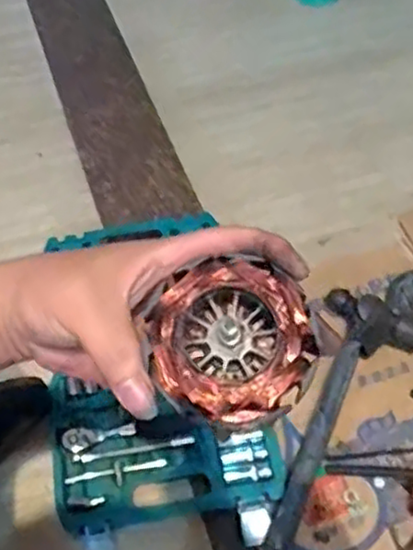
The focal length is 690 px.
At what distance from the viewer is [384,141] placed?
115.8cm

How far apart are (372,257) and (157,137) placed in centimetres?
42.0

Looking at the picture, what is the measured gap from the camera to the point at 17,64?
121.8cm

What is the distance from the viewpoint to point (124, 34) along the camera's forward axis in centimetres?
130.8

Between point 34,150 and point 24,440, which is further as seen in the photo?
point 34,150

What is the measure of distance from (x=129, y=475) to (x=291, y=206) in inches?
18.45

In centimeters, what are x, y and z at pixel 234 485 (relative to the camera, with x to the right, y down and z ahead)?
(2.8, 22.7, 78.5)

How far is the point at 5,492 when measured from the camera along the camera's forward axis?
789 millimetres

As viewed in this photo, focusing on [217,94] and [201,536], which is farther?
[217,94]

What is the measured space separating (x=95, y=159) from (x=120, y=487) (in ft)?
1.889

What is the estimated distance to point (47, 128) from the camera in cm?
113.0

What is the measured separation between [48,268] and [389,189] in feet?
2.772

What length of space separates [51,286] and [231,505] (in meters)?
0.521

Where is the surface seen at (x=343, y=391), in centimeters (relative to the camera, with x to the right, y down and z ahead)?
(16.2, 13.7, 86.3)

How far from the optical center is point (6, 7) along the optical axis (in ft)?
4.317

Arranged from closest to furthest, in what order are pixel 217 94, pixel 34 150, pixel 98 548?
pixel 98 548 < pixel 34 150 < pixel 217 94

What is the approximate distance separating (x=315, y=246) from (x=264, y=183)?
0.148 metres

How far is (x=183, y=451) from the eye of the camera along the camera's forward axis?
0.810m

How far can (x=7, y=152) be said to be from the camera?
1.088 meters

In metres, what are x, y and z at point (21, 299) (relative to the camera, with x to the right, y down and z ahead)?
(-0.091, 0.012, 0.332)

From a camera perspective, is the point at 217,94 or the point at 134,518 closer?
the point at 134,518

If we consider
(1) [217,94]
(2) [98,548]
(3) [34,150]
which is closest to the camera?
(2) [98,548]

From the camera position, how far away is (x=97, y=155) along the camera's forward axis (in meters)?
1.158
